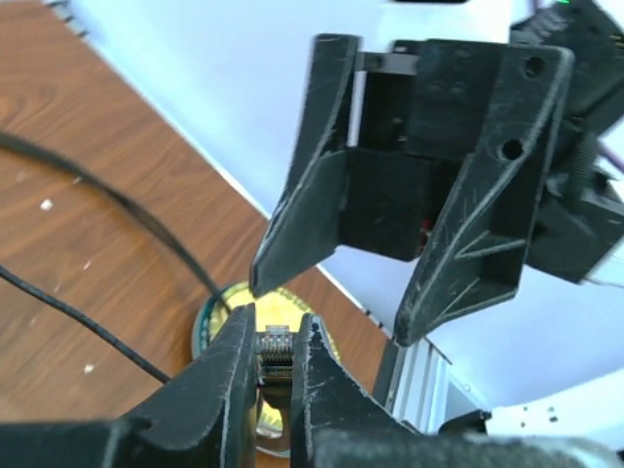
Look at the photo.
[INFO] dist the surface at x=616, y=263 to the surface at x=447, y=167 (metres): 0.17
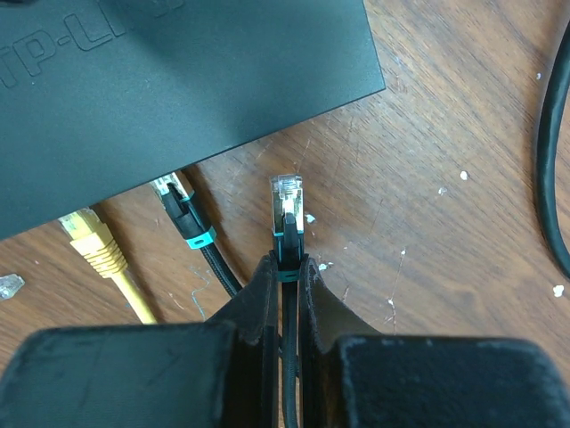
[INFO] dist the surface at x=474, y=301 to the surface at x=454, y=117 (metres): 0.09
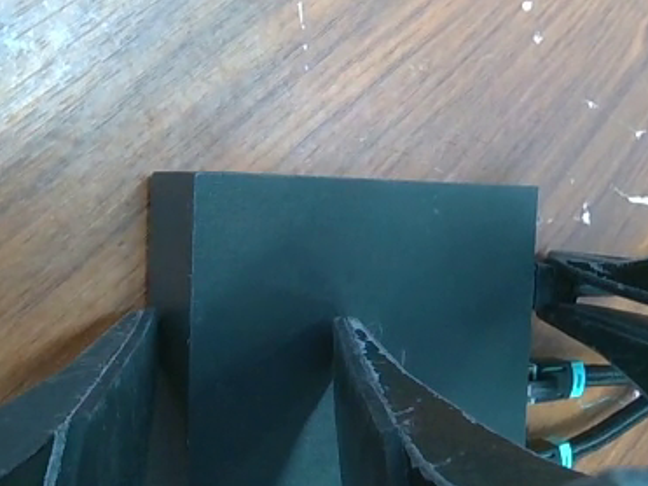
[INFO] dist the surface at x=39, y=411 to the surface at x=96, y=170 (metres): 0.07
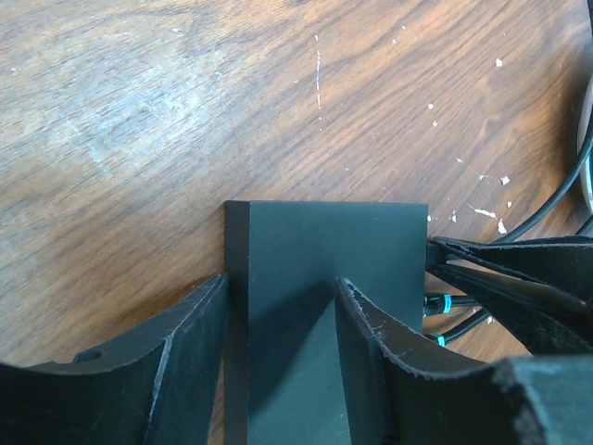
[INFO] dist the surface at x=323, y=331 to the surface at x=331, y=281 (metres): 0.02
